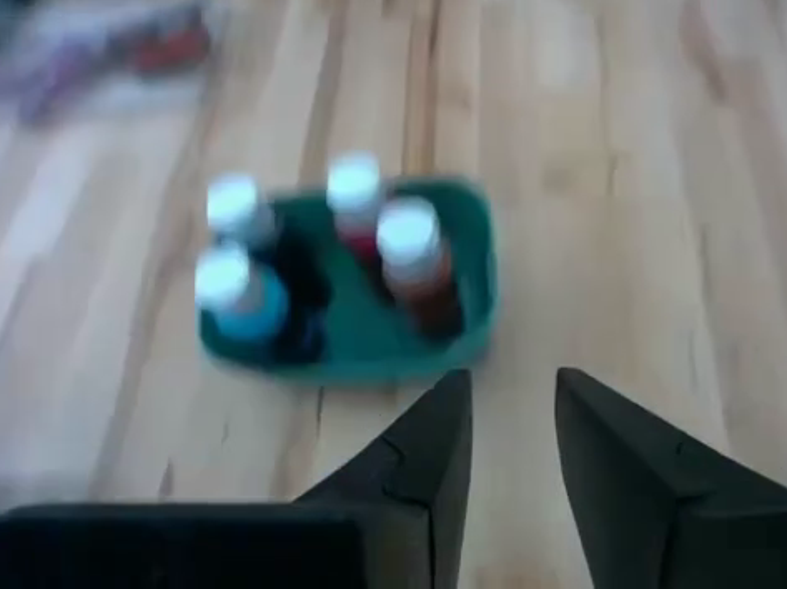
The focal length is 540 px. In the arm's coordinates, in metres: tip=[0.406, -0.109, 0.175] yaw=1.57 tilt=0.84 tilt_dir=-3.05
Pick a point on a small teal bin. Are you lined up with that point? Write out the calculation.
Small teal bin: at (378, 350)
Spot straight below the gripper: (525, 504)
Error right in the image ~ -0.083 m
Error up in the image ~ 0.087 m
Image right, in the arm's axes = (cos(yaw), sin(yaw)) = (cos(1.57), sin(1.57)) = (0.001, 1.000)
Image up, in the arm's axes = (-sin(yaw), cos(yaw)) = (-1.000, 0.001)
Move = error right * image right + error up * image up = -0.083 * (0.001, 1.000) + 0.087 * (-1.000, 0.001) = (-0.087, -0.083) m
New position = tip + move = (0.406, -0.109) + (-0.087, -0.083) = (0.319, -0.192) m
Distance to move = sqrt((-0.087)**2 + (-0.083)**2) = 0.120 m
Lined up (within 0.02 m)? 0.120 >= 0.02, so no
